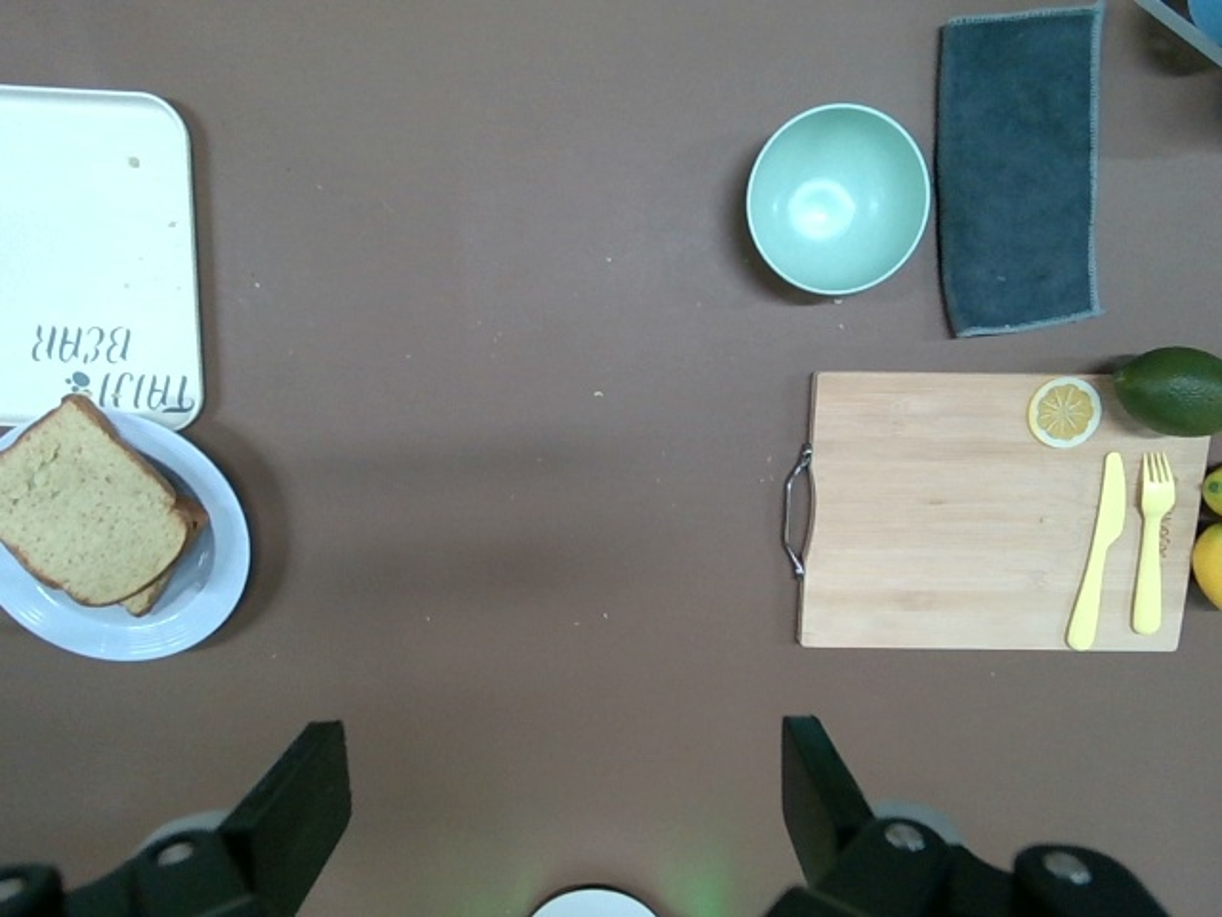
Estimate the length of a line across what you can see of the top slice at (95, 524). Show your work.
Physical size ≈ 13.5 cm
Edge pixels: (17, 440), (149, 581)
Size in pixels = √((149 - 17)² + (581 - 440)²) = 193 px
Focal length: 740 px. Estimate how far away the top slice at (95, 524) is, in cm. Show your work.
Distance from the camera = focal length × physical size / size in pixels = 740 × 13.5 / 193 = 51.8 cm
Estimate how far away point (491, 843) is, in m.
0.686
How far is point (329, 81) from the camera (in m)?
0.569
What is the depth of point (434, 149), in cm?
57.7
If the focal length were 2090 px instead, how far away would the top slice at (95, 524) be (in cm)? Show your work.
Distance from the camera = focal length × physical size / size in pixels = 2090 × 13.5 / 193 = 146.2 cm
